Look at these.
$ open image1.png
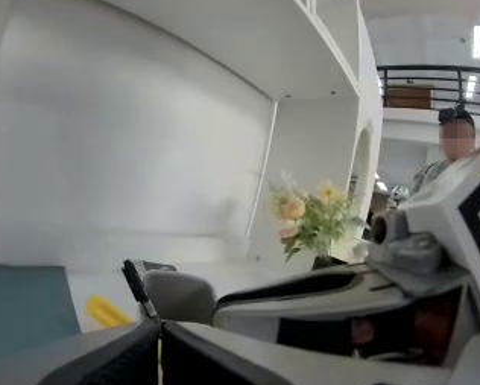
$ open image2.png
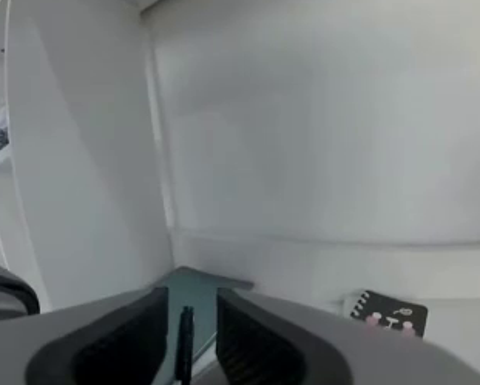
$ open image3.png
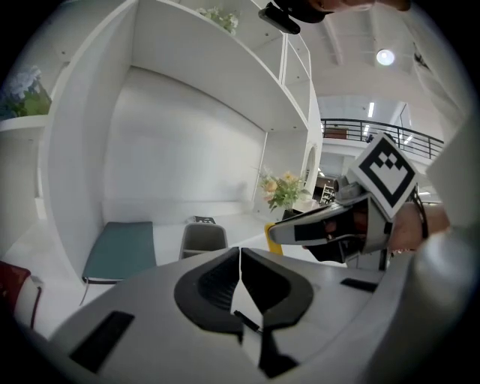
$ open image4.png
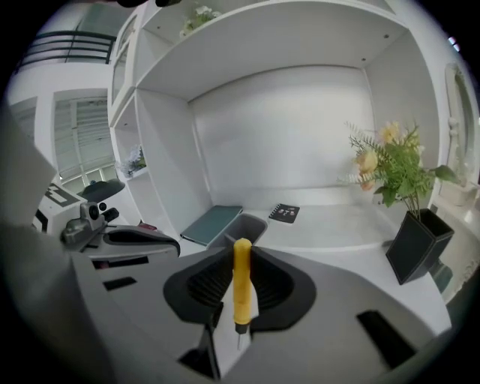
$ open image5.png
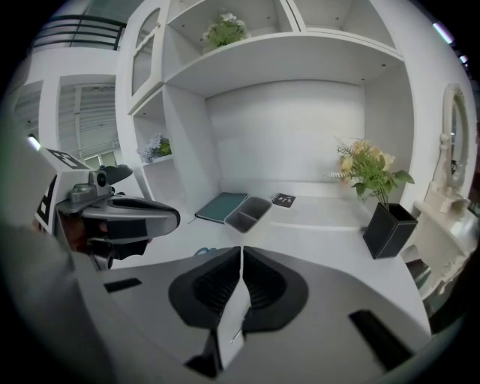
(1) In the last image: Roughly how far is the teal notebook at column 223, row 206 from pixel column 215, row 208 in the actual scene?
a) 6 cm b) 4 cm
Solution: b) 4 cm
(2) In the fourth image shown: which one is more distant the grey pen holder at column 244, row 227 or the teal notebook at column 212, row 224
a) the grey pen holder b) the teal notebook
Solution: b) the teal notebook
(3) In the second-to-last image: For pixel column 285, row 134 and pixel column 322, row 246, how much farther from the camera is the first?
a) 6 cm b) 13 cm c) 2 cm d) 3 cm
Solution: b) 13 cm
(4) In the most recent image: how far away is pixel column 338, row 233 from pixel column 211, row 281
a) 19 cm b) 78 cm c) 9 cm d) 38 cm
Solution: d) 38 cm
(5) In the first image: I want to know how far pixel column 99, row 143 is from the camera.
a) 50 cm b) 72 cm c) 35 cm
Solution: c) 35 cm
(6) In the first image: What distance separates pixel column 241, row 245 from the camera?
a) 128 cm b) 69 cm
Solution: b) 69 cm
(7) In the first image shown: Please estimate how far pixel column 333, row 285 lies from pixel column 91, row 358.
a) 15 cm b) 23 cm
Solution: a) 15 cm
